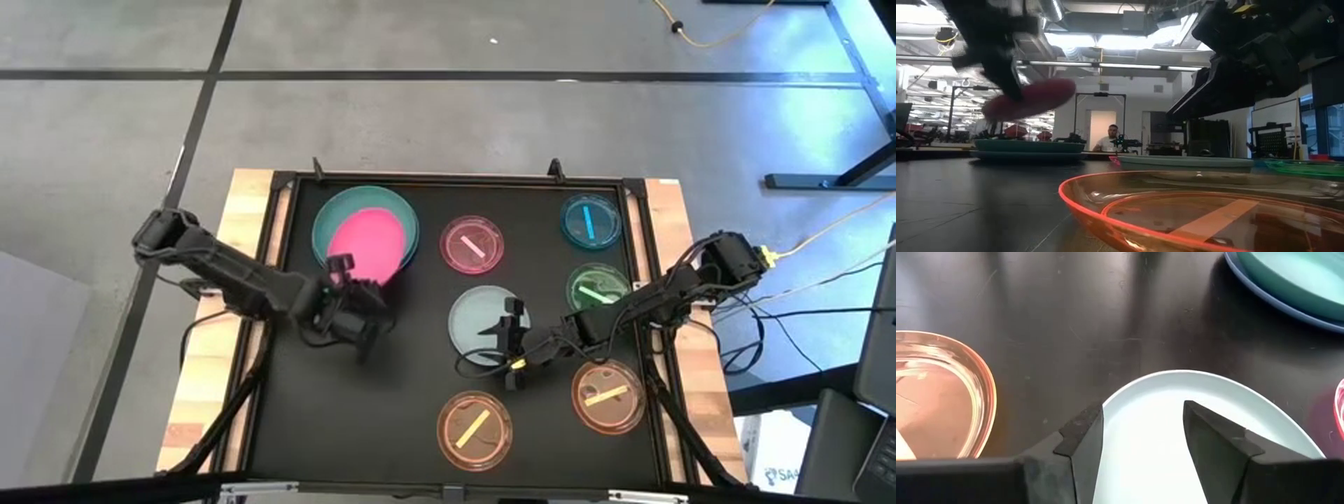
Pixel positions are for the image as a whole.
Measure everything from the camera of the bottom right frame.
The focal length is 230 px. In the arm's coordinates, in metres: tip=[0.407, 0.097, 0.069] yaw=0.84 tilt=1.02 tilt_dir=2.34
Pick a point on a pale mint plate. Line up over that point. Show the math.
Pale mint plate: pixel (1177, 426)
Where the gripper would land: (1124, 461)
Gap right in the image: about 0.043 m
Gap up in the image: about 0.029 m
Image right, in the arm's axes = (cos(yaw), sin(yaw)) = (cos(0.84), sin(0.84)) = (0.667, 0.745)
Image up, in the arm's axes = (-sin(yaw), cos(yaw)) = (-0.745, 0.667)
Move = gap right * image right + gap up * image up = 0.043 * (0.667, 0.745) + 0.029 * (-0.745, 0.667) = (0.007, 0.051) m
Goal = tip + move = (0.407, 0.097) + (0.007, 0.051) = (0.414, 0.148) m
Length of the move = sqrt(0.007^2 + 0.051^2) = 0.051 m
Lined up before the move (within 0.02 m)? 0.051 >= 0.02, so no
